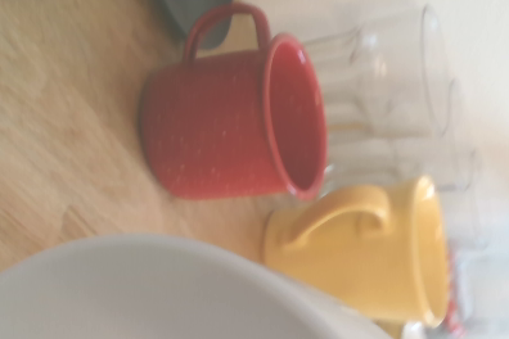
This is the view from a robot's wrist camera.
<question>From the viewpoint of someone looking back toward the camera, is the red cup left of the yellow mug?
A) no B) yes</question>
<answer>A)</answer>
<question>To avoid crossing, the arm entering from the image's left edge should take which object, the yellow mug or the red cup?
A) the red cup B) the yellow mug</question>
<answer>A)</answer>
